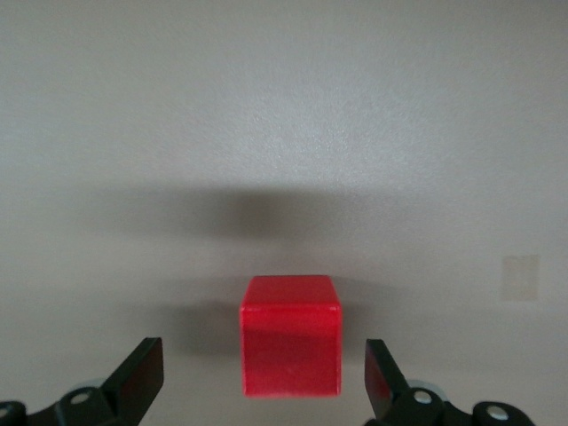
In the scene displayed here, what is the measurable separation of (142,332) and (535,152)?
271mm

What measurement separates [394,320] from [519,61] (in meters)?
0.173

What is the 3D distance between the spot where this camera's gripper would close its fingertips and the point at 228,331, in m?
0.066

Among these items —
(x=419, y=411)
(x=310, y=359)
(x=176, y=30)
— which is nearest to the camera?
(x=419, y=411)

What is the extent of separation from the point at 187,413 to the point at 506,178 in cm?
25.6

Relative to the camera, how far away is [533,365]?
0.737ft

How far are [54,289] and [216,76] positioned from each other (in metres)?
0.169

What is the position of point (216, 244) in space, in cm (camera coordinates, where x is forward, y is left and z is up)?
(21.5, 4.4, -1.7)

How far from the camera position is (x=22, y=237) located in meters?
0.214

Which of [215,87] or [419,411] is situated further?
[215,87]

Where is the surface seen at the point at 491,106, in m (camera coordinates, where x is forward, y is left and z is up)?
(0.203, -0.122, 0.066)

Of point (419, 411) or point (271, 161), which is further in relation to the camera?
point (271, 161)

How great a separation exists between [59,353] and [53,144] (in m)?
0.136

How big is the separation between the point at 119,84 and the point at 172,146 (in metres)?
0.047

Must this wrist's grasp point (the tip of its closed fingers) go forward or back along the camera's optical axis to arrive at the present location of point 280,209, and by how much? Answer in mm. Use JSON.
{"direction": "forward", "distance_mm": 48}

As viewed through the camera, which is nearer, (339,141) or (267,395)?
(267,395)

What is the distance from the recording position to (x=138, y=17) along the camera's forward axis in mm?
198

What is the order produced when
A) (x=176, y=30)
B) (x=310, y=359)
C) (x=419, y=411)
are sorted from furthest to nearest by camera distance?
(x=176, y=30) > (x=310, y=359) > (x=419, y=411)

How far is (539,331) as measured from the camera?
22.2 cm

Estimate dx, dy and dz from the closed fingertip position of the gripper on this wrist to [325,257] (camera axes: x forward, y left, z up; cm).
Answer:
(5.2, -3.4, 3.7)

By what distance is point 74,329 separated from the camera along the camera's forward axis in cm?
22.2

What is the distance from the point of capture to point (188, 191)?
0.691ft

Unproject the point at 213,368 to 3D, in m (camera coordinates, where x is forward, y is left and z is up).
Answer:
(0.226, 0.048, -0.100)

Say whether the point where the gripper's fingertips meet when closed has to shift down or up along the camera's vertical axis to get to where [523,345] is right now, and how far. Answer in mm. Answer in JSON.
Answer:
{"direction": "down", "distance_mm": 22}

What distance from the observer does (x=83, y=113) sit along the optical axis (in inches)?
8.04

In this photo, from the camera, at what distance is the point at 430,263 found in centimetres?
21.6

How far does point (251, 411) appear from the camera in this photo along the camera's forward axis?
0.755 ft
